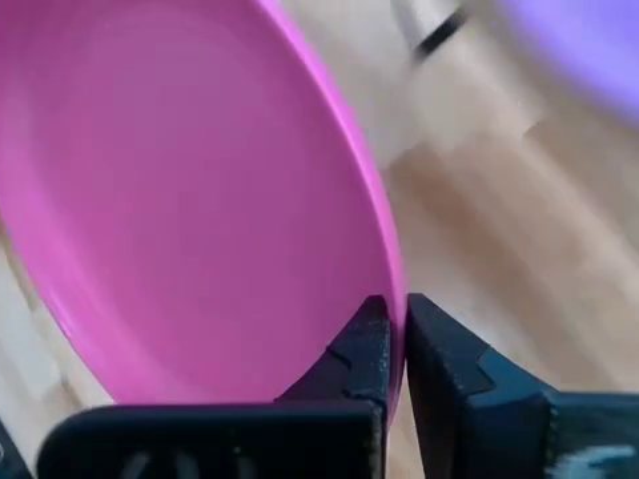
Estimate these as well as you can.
Q1. What's the camera's distance to pixel (618, 29)? (in centimetres) Digits only.
A1. 27.2

Q2. Tell me whether pixel (109, 318) is closer to the camera than pixel (455, 156). Return a boolean.
A2. true

Q3. Depth reading at pixel (458, 229)? (in centimetres) Digits only.
A3. 30.9

Q4. Camera distance of pixel (615, 208)? (in centimetres) Digits only.
A4. 27.5

Q5. From pixel (634, 83), how far is pixel (109, 318)? (in centimetres) Digits only.
A5. 33.7

